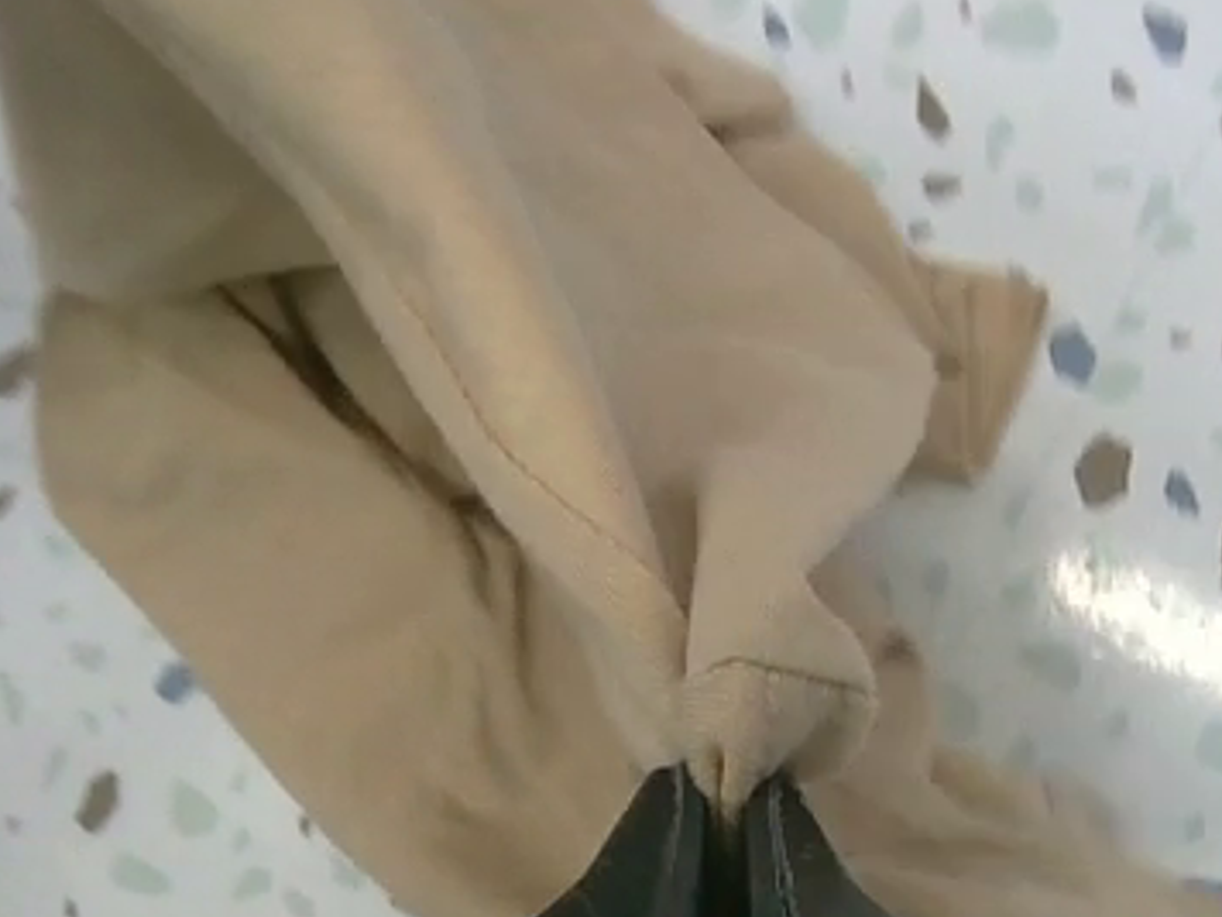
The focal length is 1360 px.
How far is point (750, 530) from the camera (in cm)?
16.2
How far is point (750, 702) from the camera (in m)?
0.14
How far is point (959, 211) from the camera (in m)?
0.37
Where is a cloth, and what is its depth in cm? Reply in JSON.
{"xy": [492, 369], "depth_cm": 16.4}
